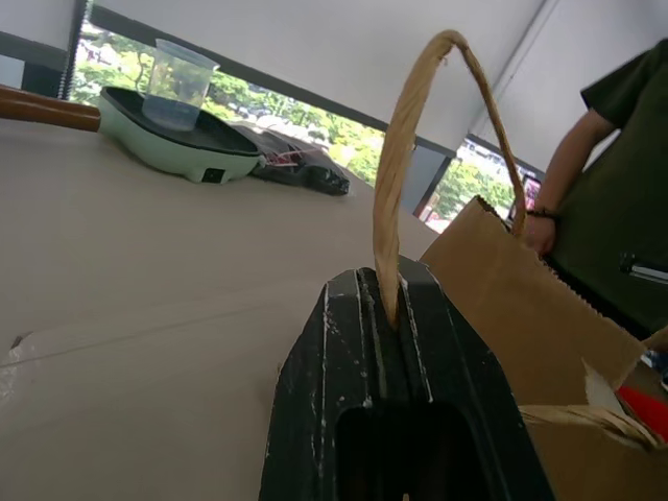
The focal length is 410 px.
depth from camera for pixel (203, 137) Its depth is about 56.9 cm.
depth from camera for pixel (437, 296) Its depth is about 6.9 cm.
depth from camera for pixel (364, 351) Its depth is about 6.1 cm.
